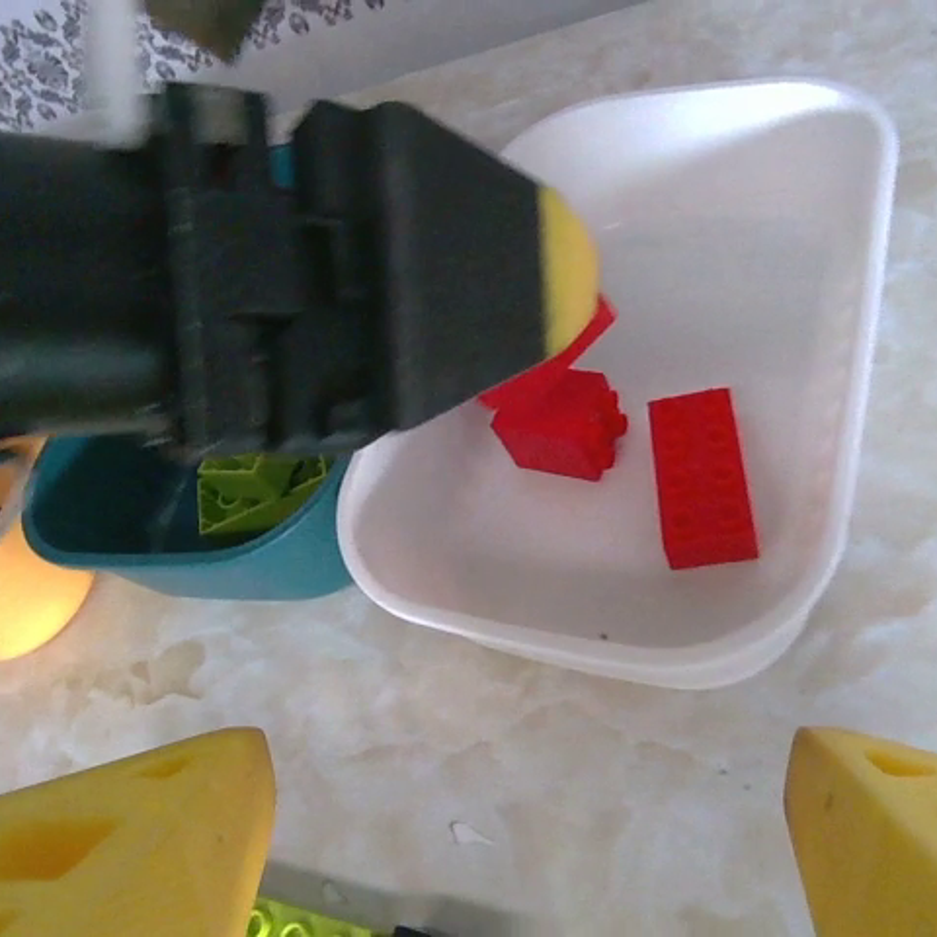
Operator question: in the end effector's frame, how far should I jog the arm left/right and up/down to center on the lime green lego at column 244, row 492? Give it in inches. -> Left: 4.7 inches, down: 3.0 inches.
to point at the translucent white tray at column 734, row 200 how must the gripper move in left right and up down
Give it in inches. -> Right: 3.7 inches, up: 1.4 inches.
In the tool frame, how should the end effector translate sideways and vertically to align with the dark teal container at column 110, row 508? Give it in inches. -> Left: 7.6 inches, down: 3.8 inches.
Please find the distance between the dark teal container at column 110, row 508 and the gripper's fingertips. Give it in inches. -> 12.9 inches.
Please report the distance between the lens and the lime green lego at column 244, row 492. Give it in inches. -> 12.9 inches.
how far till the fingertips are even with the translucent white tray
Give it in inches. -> 11.5 inches.
